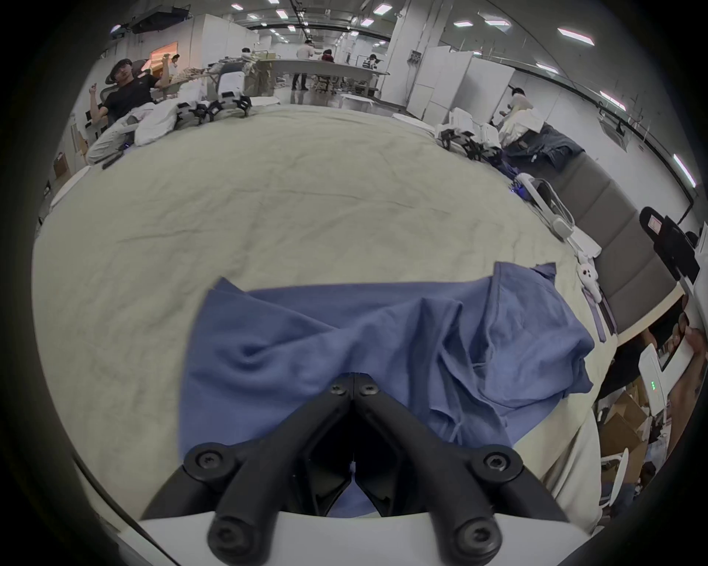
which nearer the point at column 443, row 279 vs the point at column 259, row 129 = point at column 443, row 279
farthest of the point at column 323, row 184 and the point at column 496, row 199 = point at column 496, row 199
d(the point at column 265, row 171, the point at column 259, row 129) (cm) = 27.2
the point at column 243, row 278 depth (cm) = 16.4
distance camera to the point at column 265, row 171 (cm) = 27.1
